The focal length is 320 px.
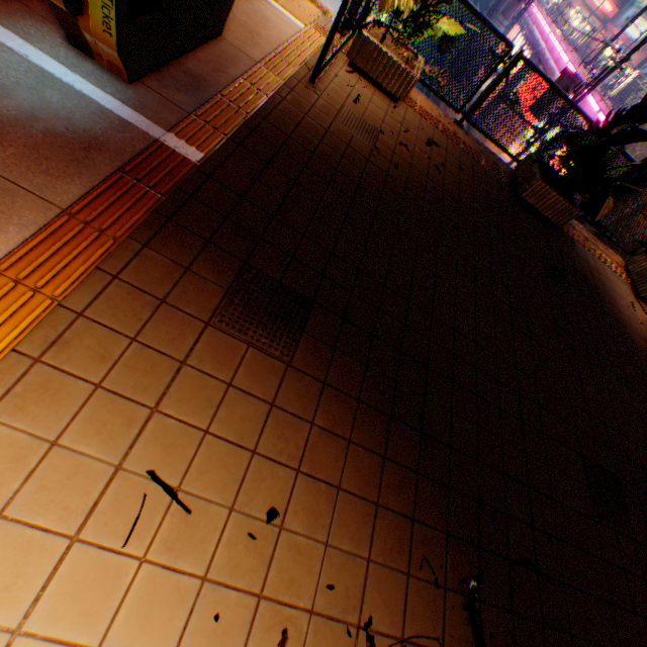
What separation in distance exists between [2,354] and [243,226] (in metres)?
1.61

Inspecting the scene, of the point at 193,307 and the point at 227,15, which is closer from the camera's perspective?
the point at 193,307

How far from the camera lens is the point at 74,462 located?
1.45 metres

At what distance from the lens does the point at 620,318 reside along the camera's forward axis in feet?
18.2

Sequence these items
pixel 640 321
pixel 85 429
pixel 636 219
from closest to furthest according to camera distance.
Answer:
1. pixel 85 429
2. pixel 640 321
3. pixel 636 219

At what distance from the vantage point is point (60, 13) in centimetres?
225

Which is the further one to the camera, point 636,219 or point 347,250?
point 636,219

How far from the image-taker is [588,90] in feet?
39.7

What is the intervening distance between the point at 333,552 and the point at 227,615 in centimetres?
59

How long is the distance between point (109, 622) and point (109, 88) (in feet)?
11.0

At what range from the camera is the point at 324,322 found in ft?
8.11

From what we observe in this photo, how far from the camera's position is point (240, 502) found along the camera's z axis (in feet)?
5.52

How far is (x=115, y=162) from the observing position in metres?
2.24

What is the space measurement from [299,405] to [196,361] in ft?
2.27

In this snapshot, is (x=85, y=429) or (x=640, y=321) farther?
(x=640, y=321)

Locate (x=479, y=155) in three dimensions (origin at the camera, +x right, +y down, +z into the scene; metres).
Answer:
(2.82, -3.04, 5.84)

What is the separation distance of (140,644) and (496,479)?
2.48 meters

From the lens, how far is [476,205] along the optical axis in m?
4.82

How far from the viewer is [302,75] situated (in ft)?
13.4

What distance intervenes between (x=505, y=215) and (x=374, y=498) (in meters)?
4.97

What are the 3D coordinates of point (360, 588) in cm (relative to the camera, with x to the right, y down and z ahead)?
(20, 145, 177)

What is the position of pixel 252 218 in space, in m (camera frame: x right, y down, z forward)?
(-0.57, -0.84, 2.60)

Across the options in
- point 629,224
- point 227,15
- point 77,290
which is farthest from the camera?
point 629,224
